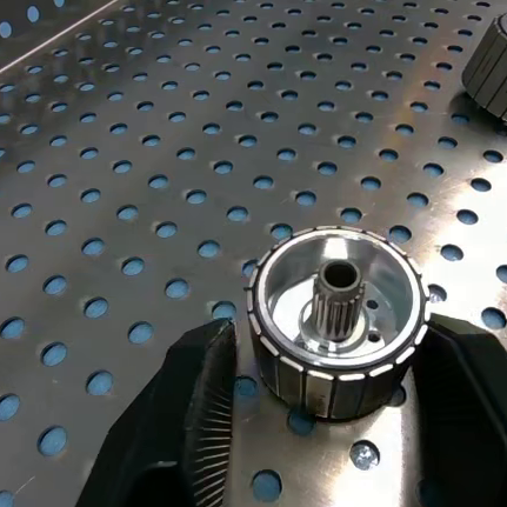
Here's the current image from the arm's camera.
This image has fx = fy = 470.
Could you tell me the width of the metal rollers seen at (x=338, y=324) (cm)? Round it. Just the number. 4
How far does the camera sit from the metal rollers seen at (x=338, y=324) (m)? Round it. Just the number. 0.09
